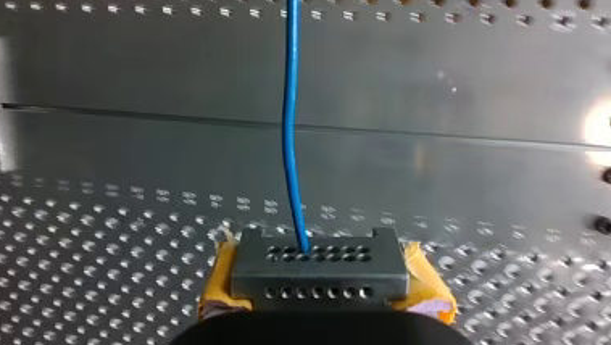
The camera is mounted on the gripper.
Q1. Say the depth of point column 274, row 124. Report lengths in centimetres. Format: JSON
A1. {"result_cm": 32.2}

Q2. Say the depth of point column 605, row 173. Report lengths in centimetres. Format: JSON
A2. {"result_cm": 28.5}

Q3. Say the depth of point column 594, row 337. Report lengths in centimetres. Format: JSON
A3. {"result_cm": 30.0}

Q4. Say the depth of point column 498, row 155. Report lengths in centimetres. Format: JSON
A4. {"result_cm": 29.6}

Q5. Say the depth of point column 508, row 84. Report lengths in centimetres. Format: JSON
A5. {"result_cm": 28.9}

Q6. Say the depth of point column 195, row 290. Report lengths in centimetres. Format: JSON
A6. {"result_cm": 35.5}

